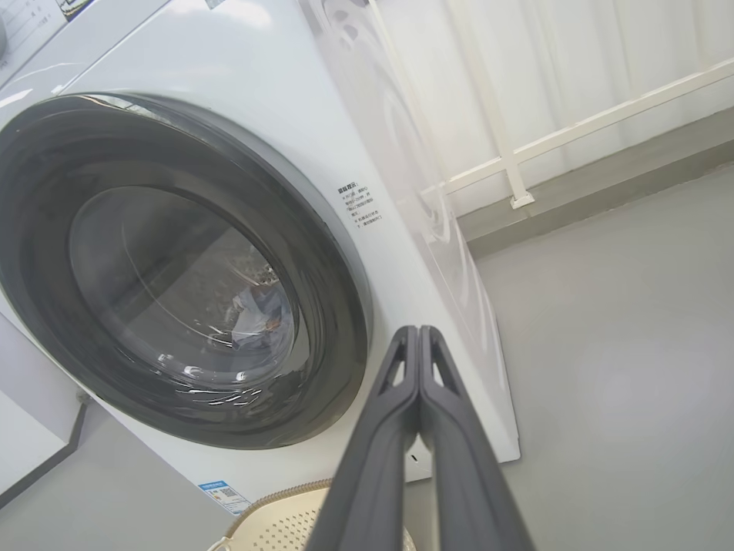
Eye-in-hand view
(1) Estimate depth: the surface at (215, 300).
Solution: 56.5 cm
(2) Which is nearer to us in this shot, the surface at (517, 218) or the surface at (299, 226)?
Solution: The surface at (299, 226)
(3) Figure out whether the surface at (473, 179) or the surface at (157, 307) is nearer the camera.
Solution: The surface at (157, 307)
(4) what is distance of the surface at (360, 203) to the camera
Solution: 37.2 cm
(5) the depth at the surface at (75, 158)?
Solution: 37.9 cm
